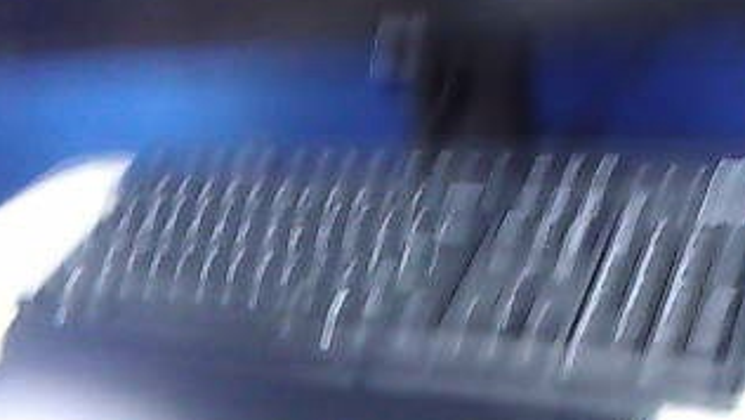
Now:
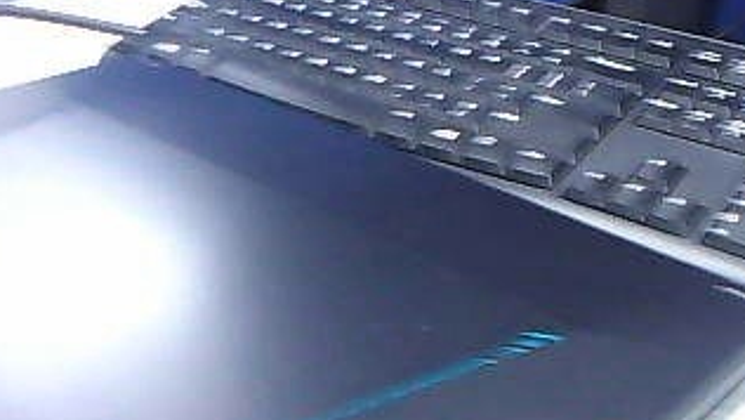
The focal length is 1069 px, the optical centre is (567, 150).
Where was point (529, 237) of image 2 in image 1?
[422, 396]
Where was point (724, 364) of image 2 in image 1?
out of view
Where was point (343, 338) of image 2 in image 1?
out of view
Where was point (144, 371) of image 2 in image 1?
out of view
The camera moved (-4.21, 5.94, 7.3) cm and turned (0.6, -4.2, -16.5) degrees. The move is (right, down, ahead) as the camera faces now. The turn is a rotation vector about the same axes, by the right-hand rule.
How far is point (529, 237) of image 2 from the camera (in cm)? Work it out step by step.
Same point in image 1: (422, 396)
Lens distortion: small
Corrected for the turn = (422, 396) rotated by (-0.6, 4.2, 16.5) degrees = (435, 365)
Parallax in y = 365 - 237 = 128 px
Pixels from centre = 365 - 150 = 215 px
Depth = (focal length * move down - pixels from centre * move ahead) / parallax = (1069 * 5.94 - 215 * 7.3) / 128 = (6349.86 - 1569.5) / 128 = 4780.36 / 128 = 37.3 cm
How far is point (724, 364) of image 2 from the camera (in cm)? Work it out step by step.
Same point in image 1: out of view, so can't triangulate
Estimated depth ~ 31.2 cm
